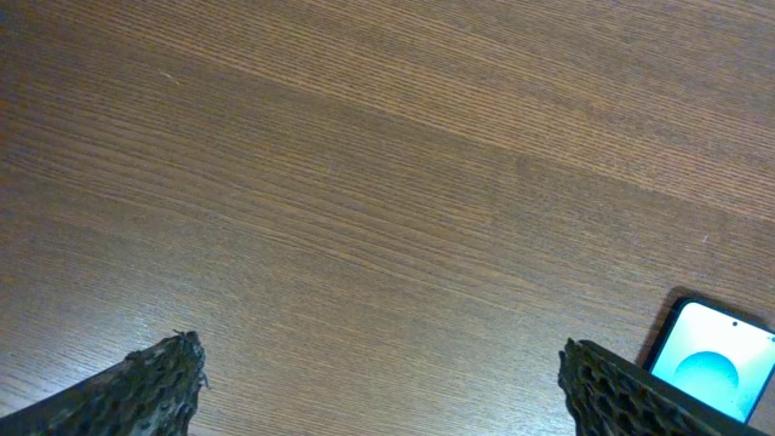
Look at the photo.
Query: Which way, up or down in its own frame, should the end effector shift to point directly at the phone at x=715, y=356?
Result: down
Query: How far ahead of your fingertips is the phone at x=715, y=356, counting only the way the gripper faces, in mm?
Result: 127 millimeters
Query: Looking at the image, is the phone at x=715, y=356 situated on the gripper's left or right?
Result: right
